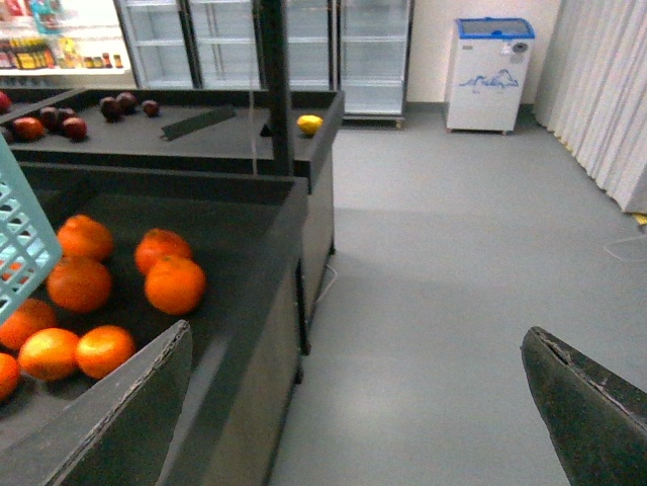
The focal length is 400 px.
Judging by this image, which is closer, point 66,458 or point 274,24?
point 66,458

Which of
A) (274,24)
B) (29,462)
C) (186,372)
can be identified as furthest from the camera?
(274,24)

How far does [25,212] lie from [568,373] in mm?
503

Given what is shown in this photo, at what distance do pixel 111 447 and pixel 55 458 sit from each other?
0.01 m

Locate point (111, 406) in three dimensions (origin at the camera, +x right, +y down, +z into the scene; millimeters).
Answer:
(-37, 27, 69)

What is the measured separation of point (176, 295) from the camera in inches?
25.98

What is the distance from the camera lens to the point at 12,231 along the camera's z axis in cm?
41.5

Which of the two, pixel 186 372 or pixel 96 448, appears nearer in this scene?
pixel 96 448

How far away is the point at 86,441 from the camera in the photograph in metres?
0.06

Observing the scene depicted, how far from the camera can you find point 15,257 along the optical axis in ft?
1.40

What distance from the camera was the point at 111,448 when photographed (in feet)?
0.22

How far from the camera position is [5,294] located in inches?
17.51

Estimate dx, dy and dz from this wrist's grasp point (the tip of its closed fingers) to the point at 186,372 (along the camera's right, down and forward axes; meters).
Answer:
(-0.041, 0.007, -0.005)

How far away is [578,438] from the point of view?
0.08 metres

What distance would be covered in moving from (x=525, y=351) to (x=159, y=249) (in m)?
0.72

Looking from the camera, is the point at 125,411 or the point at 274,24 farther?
the point at 274,24

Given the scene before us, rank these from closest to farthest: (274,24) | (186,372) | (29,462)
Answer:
1. (29,462)
2. (186,372)
3. (274,24)

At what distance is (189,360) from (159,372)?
0.02 m

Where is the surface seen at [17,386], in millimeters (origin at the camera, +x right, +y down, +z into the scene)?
(-441, 199, 575)

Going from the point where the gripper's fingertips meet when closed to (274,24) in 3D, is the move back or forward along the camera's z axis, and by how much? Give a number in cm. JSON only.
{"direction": "forward", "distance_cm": 70.7}

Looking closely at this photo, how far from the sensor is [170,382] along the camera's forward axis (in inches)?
3.39

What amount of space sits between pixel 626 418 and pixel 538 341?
2.6cm

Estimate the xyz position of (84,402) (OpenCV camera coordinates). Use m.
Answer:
(-0.042, 0.027, 0.070)

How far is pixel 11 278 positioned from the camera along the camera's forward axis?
43.7cm

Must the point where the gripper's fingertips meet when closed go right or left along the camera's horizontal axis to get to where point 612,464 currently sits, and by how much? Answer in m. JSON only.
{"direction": "right", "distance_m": 0.045}

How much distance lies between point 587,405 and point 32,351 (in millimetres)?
642

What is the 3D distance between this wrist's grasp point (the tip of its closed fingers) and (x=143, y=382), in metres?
0.05
